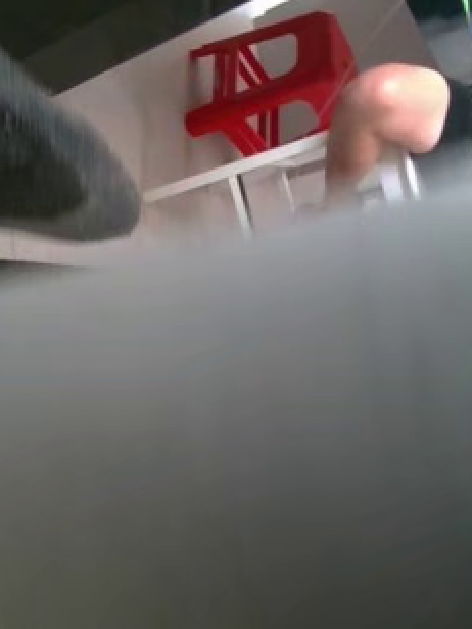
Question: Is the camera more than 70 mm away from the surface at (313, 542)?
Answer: nope

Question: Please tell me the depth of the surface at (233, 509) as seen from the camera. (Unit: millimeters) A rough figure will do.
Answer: 48 mm

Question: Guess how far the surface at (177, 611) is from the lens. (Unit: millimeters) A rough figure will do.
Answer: 48 mm

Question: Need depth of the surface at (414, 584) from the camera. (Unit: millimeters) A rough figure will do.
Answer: 45 mm

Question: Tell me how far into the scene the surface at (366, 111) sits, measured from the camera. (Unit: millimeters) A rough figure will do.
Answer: 927 mm

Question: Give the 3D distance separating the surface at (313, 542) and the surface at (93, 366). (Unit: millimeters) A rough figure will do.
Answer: 24 mm

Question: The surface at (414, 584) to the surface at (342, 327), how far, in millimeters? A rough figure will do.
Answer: 20 mm

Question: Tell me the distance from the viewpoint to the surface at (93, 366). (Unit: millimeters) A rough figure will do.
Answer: 54 mm

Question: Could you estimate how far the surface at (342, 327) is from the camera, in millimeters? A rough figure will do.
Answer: 49 mm

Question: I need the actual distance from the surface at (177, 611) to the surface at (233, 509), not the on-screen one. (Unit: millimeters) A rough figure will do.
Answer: 9 mm

